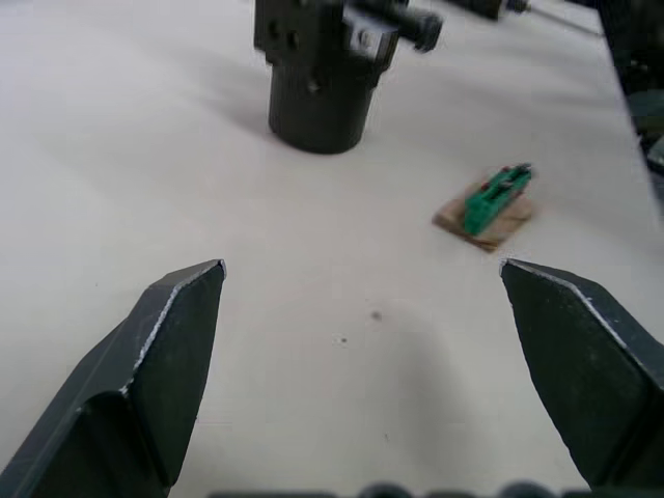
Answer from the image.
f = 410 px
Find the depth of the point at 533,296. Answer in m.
0.086 m.
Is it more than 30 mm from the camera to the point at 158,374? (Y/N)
Y.
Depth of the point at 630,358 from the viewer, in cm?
6.1 cm.
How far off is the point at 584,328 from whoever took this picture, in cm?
7.0 cm.
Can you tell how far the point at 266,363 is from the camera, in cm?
11.2 cm.
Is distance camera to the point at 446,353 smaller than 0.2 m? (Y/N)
Y.
